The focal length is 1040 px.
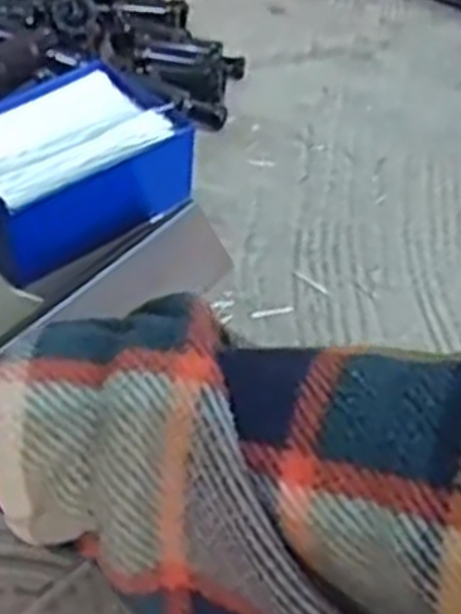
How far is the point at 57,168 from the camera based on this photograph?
47.2cm

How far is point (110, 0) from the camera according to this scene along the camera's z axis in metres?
0.652

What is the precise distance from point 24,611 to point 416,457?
0.154m

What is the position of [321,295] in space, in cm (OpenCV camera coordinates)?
(4.2, -0.5, 48.8)

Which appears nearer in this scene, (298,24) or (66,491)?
(66,491)

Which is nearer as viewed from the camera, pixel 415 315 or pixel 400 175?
pixel 415 315

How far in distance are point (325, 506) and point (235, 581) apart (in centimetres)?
3.7

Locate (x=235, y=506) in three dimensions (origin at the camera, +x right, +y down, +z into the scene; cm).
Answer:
(0.1, 5.6, 29.7)

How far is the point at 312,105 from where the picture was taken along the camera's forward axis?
60.9 centimetres

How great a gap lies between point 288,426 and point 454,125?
33.5cm

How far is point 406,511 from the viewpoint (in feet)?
0.943

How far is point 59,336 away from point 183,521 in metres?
0.071

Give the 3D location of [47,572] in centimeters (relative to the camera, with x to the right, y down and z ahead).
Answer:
(-6.5, 9.4, 37.3)

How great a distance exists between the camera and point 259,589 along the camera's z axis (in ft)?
0.994

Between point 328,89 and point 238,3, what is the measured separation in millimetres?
121

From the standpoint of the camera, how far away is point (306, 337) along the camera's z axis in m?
0.468

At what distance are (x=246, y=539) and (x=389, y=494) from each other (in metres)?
0.042

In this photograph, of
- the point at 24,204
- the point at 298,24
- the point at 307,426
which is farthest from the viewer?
the point at 298,24

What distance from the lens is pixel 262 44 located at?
0.661 metres

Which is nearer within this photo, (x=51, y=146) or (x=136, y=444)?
(x=136, y=444)

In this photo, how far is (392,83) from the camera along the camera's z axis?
0.630m

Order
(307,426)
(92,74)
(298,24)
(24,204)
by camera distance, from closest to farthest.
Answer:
(307,426)
(24,204)
(92,74)
(298,24)

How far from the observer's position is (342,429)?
300mm
